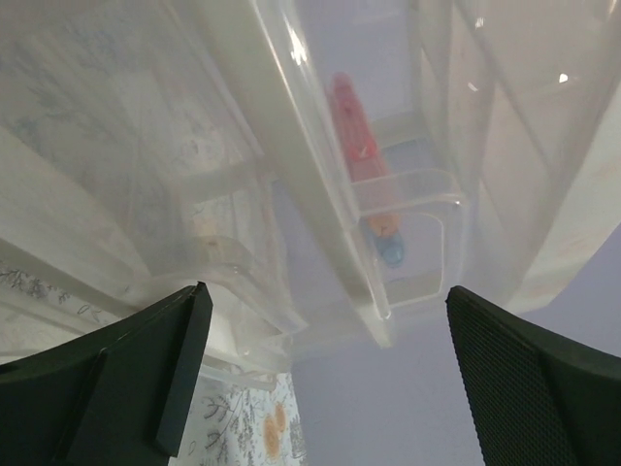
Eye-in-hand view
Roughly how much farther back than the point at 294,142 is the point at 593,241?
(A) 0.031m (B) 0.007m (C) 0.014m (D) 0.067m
(D)
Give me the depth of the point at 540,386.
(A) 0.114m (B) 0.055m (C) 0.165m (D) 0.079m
(D)
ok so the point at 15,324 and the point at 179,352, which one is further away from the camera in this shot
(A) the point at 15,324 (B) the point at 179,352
(A)
